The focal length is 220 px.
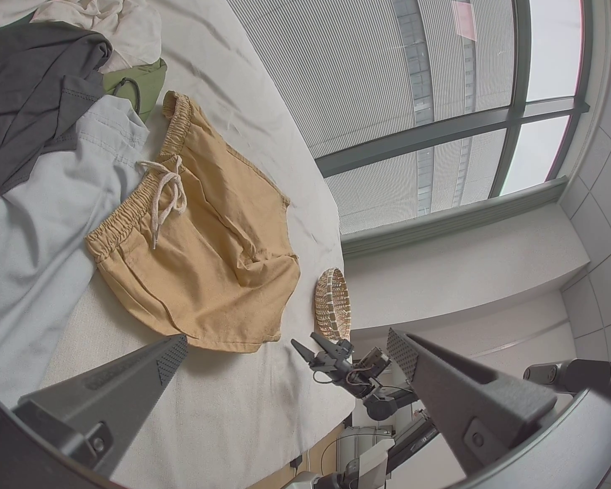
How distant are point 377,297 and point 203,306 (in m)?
2.093

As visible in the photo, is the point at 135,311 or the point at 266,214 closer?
the point at 135,311

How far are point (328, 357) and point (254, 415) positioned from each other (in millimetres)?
203

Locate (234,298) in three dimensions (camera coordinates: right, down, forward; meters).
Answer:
(-0.118, 0.093, 0.350)

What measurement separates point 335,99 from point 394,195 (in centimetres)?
97.9

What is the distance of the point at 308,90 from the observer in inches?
44.40

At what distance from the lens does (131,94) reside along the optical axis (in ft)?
0.603

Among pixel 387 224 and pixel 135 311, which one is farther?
pixel 387 224

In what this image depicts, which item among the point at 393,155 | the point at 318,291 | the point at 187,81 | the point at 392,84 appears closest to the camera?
the point at 187,81

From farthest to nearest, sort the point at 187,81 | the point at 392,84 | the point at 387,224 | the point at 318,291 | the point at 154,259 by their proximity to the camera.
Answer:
the point at 387,224, the point at 392,84, the point at 318,291, the point at 187,81, the point at 154,259

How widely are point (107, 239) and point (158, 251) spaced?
2.72 inches

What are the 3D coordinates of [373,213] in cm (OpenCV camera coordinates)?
(65.2, -28.5, 200.5)

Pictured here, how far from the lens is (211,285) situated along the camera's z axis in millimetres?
314

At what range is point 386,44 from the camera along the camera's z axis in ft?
2.904

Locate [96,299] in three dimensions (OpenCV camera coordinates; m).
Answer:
(-0.205, 0.060, 0.154)

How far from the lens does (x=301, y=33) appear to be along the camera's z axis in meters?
0.832

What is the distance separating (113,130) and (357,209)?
1936 mm

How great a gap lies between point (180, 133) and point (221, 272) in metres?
0.227

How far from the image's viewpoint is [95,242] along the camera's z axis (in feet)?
0.483

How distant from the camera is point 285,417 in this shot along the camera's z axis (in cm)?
42.6

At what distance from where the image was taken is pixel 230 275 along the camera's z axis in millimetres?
364

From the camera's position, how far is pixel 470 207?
181.2 cm

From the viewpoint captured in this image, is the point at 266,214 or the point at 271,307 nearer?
the point at 271,307
